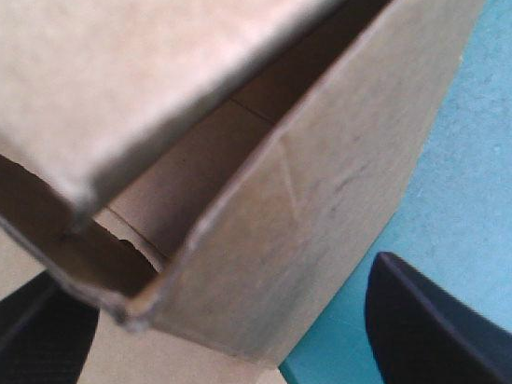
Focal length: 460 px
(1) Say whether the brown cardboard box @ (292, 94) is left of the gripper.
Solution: no
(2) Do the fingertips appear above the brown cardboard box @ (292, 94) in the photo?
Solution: no
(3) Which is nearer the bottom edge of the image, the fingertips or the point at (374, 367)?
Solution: the point at (374, 367)
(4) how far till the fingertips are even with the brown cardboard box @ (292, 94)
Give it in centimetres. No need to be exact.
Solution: about 15cm
